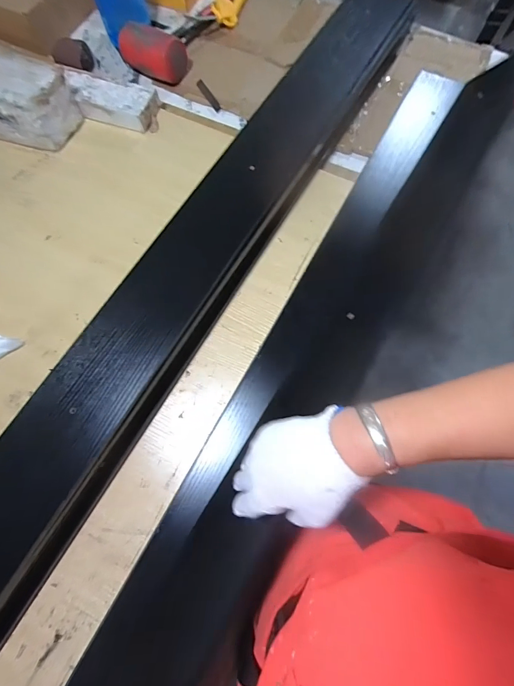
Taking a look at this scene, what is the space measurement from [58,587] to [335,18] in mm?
1059

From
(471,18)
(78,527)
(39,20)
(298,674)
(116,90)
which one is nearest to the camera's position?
(298,674)

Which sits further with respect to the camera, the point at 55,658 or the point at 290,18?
the point at 290,18

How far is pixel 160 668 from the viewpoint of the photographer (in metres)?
0.346

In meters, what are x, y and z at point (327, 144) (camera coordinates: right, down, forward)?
(0.131, -0.367, 0.626)

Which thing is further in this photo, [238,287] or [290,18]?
[290,18]

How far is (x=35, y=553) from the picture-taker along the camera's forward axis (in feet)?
1.298

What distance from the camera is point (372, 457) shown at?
0.873 feet

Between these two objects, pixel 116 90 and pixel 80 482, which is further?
pixel 116 90

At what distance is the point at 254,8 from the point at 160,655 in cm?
119.0

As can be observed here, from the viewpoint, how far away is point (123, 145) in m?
0.663

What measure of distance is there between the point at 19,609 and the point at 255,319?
48.8 cm

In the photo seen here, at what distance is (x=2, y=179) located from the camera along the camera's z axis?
0.642 meters

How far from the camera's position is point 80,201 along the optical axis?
2.061 ft

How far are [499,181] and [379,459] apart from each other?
7.331ft

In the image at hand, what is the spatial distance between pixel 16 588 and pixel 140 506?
15.1cm

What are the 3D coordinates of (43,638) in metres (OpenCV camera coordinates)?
(-0.262, 0.362, 0.415)

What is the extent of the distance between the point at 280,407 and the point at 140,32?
77.0 cm

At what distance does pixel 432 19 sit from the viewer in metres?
1.297

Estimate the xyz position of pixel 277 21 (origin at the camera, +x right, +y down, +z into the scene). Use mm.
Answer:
(46, -740, 778)

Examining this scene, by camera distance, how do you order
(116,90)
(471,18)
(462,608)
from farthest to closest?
(471,18)
(116,90)
(462,608)

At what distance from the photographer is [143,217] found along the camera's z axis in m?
0.624

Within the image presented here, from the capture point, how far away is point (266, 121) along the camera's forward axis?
0.577 metres
